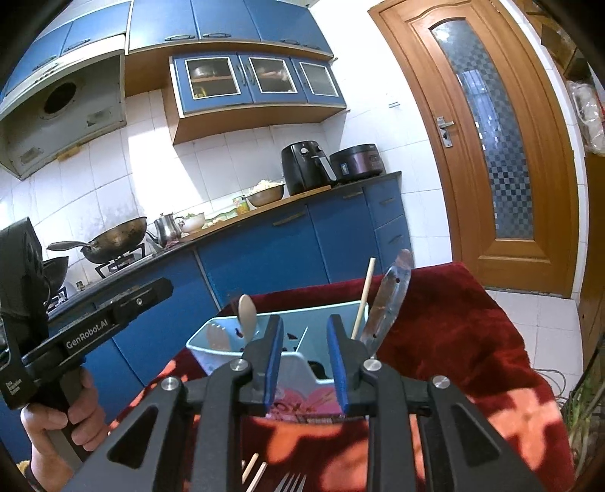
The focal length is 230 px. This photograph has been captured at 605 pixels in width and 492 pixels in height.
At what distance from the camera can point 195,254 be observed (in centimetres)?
66.5

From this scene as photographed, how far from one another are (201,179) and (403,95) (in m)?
1.264

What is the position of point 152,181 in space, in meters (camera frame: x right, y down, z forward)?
(-0.769, -0.415, 0.950)

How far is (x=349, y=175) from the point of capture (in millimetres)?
1278

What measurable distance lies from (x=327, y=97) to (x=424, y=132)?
2.111 feet

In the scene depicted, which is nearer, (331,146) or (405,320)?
(405,320)

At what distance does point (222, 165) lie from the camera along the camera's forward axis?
1.170 metres

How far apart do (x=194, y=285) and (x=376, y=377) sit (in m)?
0.698

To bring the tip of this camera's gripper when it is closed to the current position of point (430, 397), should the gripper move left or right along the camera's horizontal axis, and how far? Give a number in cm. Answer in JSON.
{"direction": "right", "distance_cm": 4.3}

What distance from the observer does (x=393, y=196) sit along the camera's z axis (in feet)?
4.227

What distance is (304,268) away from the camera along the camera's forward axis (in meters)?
0.917

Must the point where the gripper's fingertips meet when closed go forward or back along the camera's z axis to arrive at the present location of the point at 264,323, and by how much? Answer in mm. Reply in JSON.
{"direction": "forward", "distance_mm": 112}

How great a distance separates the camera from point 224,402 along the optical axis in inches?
2.33

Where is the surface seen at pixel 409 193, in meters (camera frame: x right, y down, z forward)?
(0.671, -0.438, 1.307)

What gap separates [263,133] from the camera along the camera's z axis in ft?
4.267

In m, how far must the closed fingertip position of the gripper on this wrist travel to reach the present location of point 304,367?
0.058

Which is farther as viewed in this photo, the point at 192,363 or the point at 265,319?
the point at 192,363

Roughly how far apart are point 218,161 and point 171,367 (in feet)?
3.697

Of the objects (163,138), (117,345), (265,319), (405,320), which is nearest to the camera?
(265,319)

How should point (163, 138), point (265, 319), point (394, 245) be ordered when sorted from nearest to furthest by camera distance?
point (265, 319)
point (163, 138)
point (394, 245)

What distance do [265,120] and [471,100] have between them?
1.189 metres

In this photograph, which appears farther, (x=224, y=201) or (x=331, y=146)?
(x=331, y=146)

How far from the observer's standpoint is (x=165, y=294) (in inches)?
6.80

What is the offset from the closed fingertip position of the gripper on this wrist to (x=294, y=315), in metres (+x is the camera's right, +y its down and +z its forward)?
(-0.010, 0.017, 0.100)

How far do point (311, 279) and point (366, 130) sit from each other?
108.6 cm

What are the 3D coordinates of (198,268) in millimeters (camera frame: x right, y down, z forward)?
(-326, 17, 674)

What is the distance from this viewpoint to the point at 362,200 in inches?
43.85
